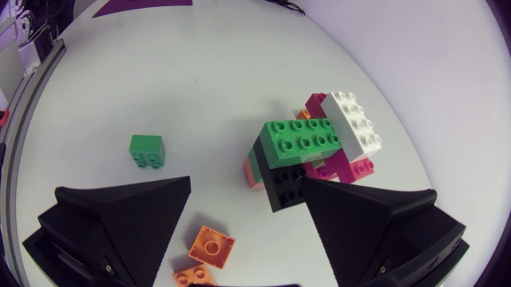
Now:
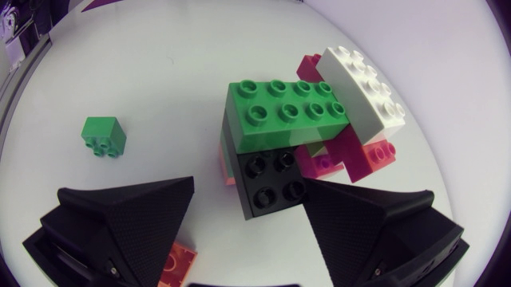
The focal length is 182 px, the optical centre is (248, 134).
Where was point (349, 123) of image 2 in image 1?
[341, 148]
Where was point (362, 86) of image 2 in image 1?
[352, 124]
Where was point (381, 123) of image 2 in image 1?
[362, 150]
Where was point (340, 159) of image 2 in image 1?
[334, 170]
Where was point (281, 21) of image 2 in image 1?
[286, 40]
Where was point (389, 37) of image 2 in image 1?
[384, 53]
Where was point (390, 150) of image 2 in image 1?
[369, 165]
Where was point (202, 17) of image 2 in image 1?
[215, 36]
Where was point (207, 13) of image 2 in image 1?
[220, 32]
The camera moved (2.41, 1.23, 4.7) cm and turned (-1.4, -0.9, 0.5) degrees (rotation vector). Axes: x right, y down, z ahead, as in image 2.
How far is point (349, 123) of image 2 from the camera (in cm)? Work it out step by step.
Same point in image 1: (341, 148)
Lens distortion: too large to triangulate
Estimated depth ≈ 9.0 cm
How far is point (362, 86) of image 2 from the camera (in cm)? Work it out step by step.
Same point in image 1: (352, 124)
Lens distortion: too large to triangulate
Estimated depth ≈ 8.2 cm
